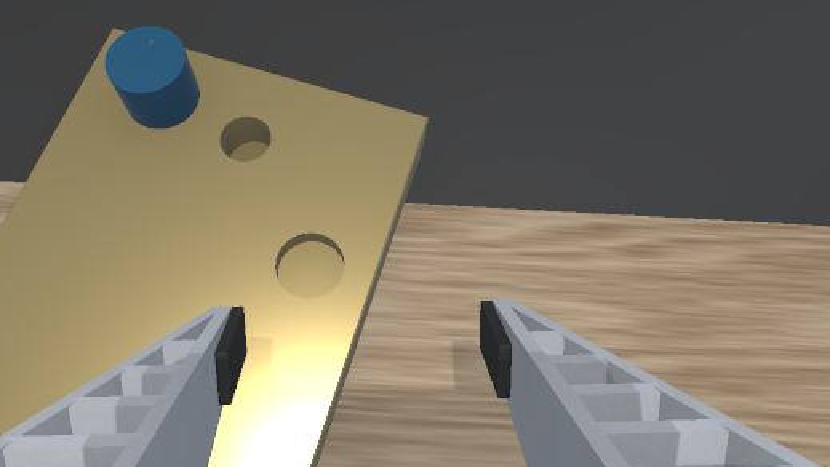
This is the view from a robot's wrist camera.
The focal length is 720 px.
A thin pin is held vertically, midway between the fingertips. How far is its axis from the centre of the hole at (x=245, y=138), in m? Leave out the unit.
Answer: 0.07
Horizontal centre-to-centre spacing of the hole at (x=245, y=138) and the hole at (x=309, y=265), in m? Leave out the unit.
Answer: 0.04
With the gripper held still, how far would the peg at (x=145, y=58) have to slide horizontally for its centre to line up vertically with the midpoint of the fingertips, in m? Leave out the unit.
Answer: 0.10
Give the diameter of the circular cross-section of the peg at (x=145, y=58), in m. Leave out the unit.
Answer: 0.02
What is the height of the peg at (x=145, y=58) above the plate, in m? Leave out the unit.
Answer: 0.02
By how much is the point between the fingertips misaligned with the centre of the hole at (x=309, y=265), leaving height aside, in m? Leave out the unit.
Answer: 0.03
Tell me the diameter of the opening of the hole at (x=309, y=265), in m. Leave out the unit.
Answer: 0.02
